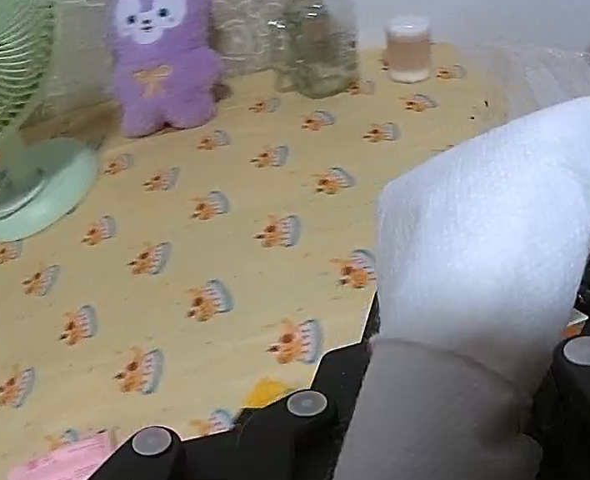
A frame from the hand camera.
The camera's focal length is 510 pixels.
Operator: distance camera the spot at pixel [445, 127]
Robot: 502 millimetres
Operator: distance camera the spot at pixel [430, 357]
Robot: 63 millimetres
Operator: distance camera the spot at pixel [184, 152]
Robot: 551 millimetres
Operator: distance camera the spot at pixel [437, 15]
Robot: 657 millimetres
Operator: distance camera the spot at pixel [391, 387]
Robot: 64 millimetres
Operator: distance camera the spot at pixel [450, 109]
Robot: 526 millimetres
